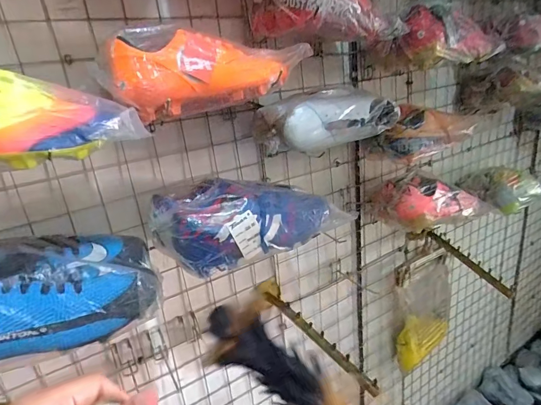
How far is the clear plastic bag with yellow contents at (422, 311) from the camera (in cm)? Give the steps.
Edge pixels: (417, 258), (419, 364)
Real size ≈ 32.0 cm
Apparent size = sqrt((419 - 417)^2 + (364 - 258)^2) = 106 px
Focal length ≈ 360 px
Distance from the camera = focal length * real size / apparent size = 360 * 32.0 / 106 = 108.7 cm
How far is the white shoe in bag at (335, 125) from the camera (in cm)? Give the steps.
Edge pixels: (266, 155), (399, 105)
Real size ≈ 24.4 cm
Apparent size = sqrt((399 - 266)^2 + (155 - 105)^2) = 142 px
Distance from the camera = focal length * real size / apparent size = 360 * 24.4 / 142 = 61.9 cm
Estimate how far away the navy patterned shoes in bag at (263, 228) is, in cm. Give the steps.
Edge pixels: (150, 230), (353, 215)
Real size ≈ 30.6 cm
Apparent size = sqrt((353 - 150)^2 + (230 - 215)^2) = 204 px
Distance from the camera = focal length * real size / apparent size = 360 * 30.6 / 204 = 54.0 cm
